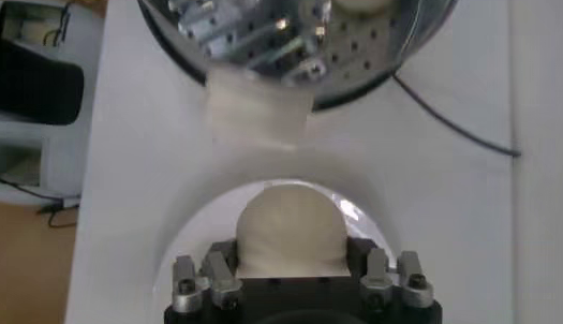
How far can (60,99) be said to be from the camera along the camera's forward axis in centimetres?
91.0

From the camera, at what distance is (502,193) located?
19.88 inches

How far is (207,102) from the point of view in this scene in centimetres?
27.9

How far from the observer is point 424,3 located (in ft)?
1.141

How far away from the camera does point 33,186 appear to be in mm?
943

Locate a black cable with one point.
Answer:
(454, 128)

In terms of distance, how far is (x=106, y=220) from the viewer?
17.47 inches

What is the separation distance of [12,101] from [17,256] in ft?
1.906

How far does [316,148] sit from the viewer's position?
488 mm

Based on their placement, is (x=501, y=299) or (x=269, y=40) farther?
(x=501, y=299)

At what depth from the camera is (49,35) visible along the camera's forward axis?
1.067 m

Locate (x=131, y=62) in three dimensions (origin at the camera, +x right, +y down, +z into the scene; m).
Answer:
(-0.202, -0.133, 0.478)

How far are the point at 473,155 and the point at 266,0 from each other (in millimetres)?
366

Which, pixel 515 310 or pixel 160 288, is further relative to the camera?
pixel 515 310

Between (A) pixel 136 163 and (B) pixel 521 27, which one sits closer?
(A) pixel 136 163

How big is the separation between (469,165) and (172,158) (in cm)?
41.7

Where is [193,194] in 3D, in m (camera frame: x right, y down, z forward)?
(-0.115, 0.043, 0.461)

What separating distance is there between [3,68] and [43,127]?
7.12 inches
